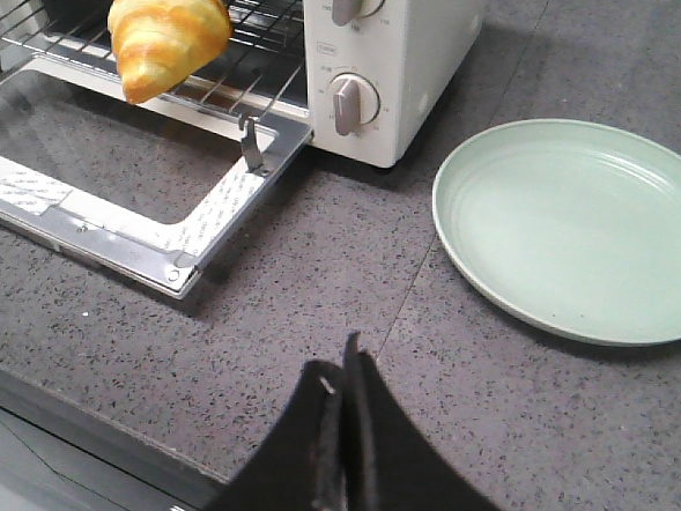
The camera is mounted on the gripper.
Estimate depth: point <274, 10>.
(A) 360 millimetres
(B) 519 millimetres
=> (B)
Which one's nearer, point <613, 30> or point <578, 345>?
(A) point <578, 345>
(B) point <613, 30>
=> (A)
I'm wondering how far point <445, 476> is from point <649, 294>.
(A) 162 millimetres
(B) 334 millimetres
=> (B)
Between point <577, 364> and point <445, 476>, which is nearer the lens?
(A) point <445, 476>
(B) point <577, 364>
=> (A)
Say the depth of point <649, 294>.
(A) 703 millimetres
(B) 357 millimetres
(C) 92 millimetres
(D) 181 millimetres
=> (B)
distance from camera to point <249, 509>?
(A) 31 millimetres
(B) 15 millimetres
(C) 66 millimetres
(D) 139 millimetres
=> (C)
